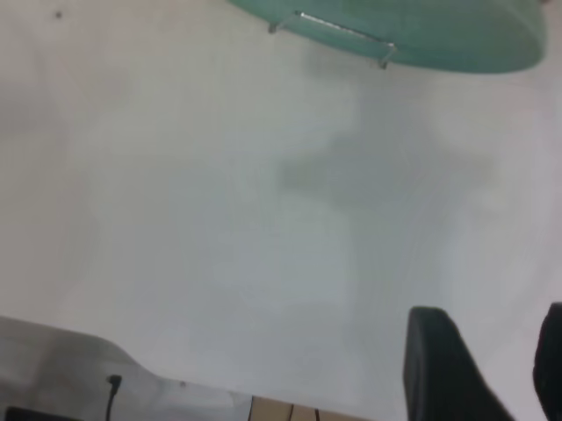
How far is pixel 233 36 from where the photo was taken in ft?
1.31

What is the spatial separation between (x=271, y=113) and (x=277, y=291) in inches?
5.72

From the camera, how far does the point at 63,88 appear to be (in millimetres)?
409

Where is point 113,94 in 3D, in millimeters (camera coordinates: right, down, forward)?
(-124, -92, 409)

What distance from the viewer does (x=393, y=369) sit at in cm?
45.5

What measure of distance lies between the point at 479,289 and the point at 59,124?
14.14 inches

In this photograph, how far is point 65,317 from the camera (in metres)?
0.45

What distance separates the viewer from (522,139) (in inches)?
16.27

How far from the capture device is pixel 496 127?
41.2 cm

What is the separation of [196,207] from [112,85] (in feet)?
0.37

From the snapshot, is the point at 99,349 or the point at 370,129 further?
the point at 99,349

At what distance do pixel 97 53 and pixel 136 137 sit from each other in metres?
0.07

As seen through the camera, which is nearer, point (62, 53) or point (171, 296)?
point (62, 53)

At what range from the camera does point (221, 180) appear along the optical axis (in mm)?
423

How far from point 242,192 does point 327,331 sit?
5.39 inches

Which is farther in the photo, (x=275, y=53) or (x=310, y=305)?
(x=310, y=305)

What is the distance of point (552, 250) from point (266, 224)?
0.756 ft

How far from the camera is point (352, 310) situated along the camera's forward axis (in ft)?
1.46

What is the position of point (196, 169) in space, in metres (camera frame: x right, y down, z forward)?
(-0.063, -0.036, 0.421)

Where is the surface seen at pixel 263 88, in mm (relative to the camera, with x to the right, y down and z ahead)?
(-9, -97, 407)

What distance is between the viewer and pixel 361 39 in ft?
1.27
